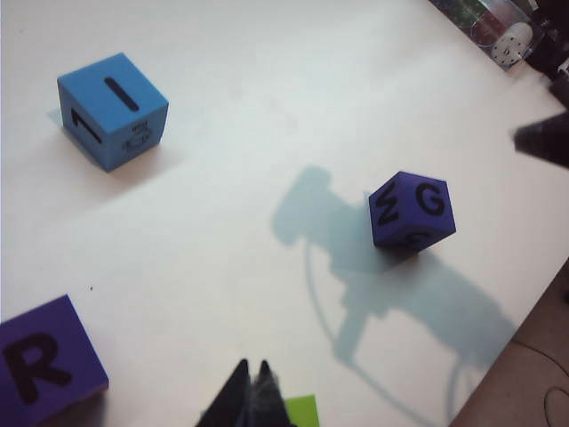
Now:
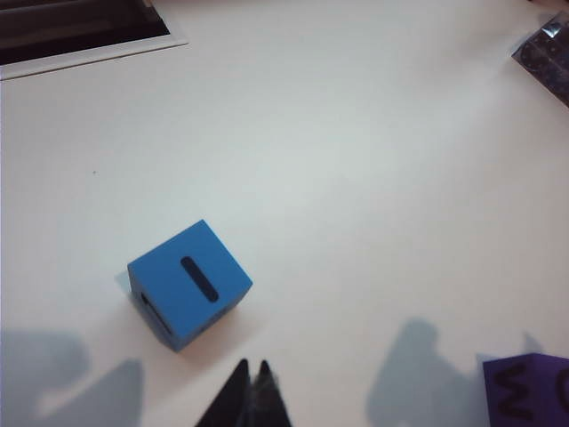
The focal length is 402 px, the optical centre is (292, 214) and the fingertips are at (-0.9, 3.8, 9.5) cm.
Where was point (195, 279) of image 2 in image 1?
[117, 94]
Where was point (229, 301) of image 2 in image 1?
[149, 112]
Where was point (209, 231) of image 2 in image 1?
[128, 62]
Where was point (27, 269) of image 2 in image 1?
out of view
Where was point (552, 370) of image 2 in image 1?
[414, 183]
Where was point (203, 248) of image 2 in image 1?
[124, 73]
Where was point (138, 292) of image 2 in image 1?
[68, 109]
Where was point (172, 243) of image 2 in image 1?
[95, 67]
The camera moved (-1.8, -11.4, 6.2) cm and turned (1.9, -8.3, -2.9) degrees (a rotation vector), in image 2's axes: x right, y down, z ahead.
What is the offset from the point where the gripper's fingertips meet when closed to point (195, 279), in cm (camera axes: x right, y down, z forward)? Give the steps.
Same point in image 1: (117, 94)
Lens distortion: small
With the camera's turn undone = (117, 94) rotated by (-1.9, 8.3, 2.9) degrees = (189, 107)
Parallax in y = 107 - 279 = -172 px
Pixels from centre = 107 - 214 = -107 px
Depth = (focal length * move down - pixels from centre * move ahead) / parallax = (402 * (-11.4) - (-107) * 6.2) / (-172) = (-4582.8 - (-663.4)) / (-172) = -3919.4 / (-172) = 22.8 cm
Right of the camera = (x - centre x) * depth / focal length = (195 - 292) * 22.8 / 402 = -5.5 cm
Down from the camera = (y - centre y) * depth / focal length = (279 - 214) * 22.8 / 402 = 3.7 cm
From the fingertips = (right, down, depth) - fingertips = (-5.5, 3.7, 22.8) - (-0.9, 3.8, 9.5) = (-4.6, -0.1, 13.3) cm
Between the fingers? no
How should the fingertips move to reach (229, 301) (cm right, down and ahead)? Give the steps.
Same point in image 1: (149, 112)
Lens distortion: small
With the camera's turn undone = (149, 112) rotated by (-1.9, 8.3, 2.9) degrees = (217, 124)
Parallax in y = 124 - 301 = -177 px
Pixels from centre = 124 - 214 = -90 px
Depth = (focal length * move down - pixels from centre * move ahead) / parallax = (402 * (-11.4) - (-90) * 6.2) / (-177) = (-4582.8 - (-558)) / (-177) = -4024.8 / (-177) = 22.7 cm
Right of the camera = (x - centre x) * depth / focal length = (229 - 292) * 22.7 / 402 = -3.6 cm
Down from the camera = (y - centre y) * depth / focal length = (301 - 214) * 22.7 / 402 = 4.9 cm
From the fingertips = (right, down, depth) - fingertips = (-3.6, 4.9, 22.7) - (-0.9, 3.8, 9.5) = (-2.7, 1.1, 13.2) cm
Between the fingers? no
